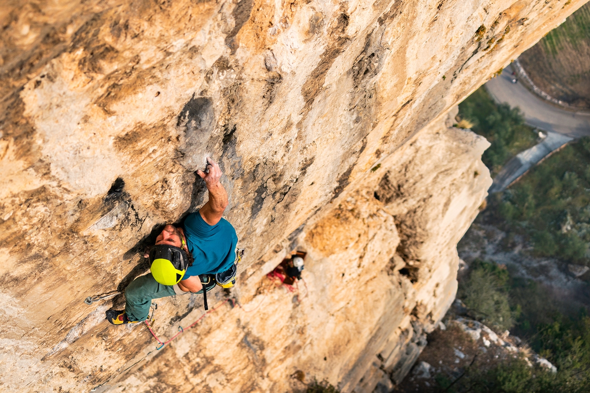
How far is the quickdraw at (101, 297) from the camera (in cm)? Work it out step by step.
Edge pixels: (84, 303), (118, 290)
True span ≈ 34.0 cm
Apparent span = sqrt((118 - 84)^2 + (303 - 290)^2) = 36 px
Focal length ≈ 370 px
Depth = focal length * true span / apparent span = 370 * 34.0 / 36 = 349.4 cm
